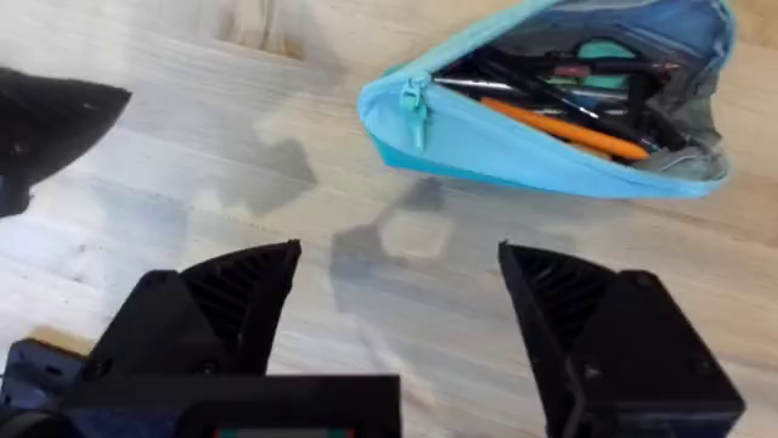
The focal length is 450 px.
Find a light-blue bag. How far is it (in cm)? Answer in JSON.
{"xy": [441, 135], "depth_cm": 29.2}
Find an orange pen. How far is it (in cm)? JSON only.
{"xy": [574, 133], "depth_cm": 29.4}
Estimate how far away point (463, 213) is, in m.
0.35
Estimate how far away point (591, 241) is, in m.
0.34
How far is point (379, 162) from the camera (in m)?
0.35
